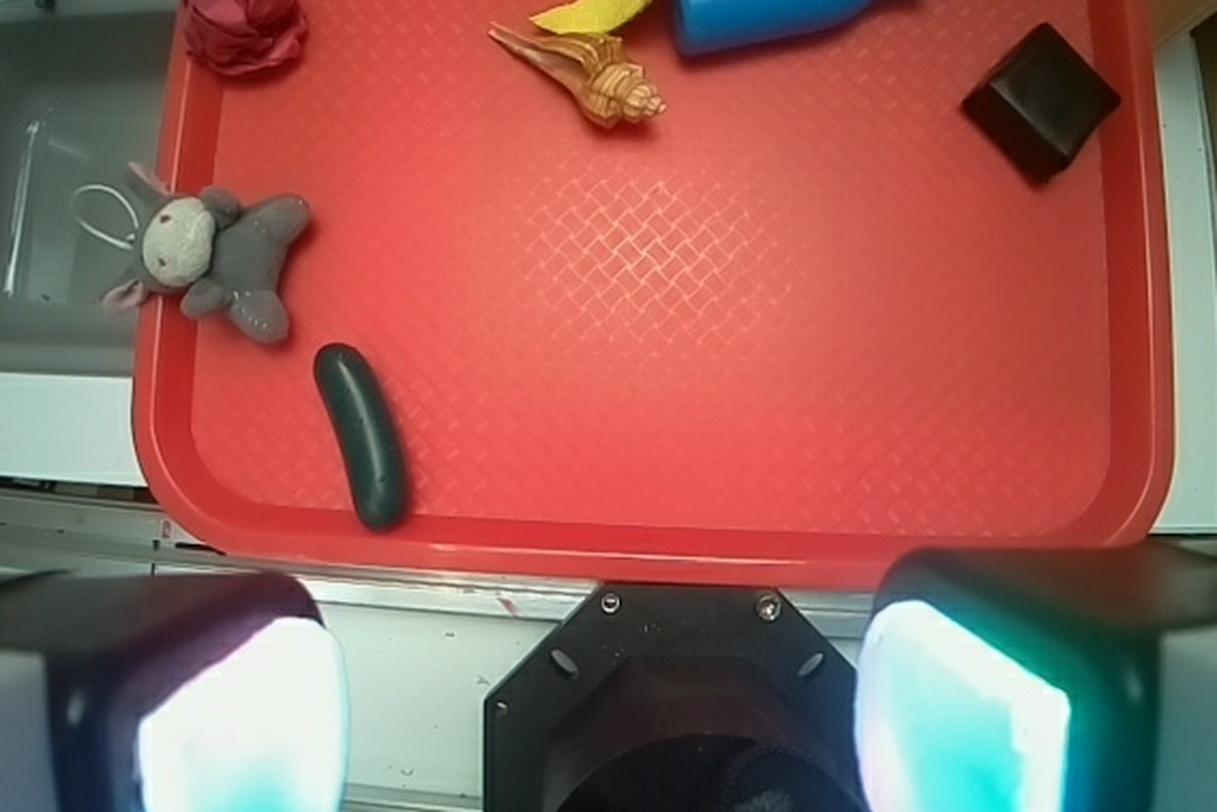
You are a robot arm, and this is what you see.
Of the small matte black box and the sink, the one farther from the camera is the sink.
The image puts the red plastic tray at a depth of 28.7 cm.
The small matte black box is approximately 4.7 cm in width.
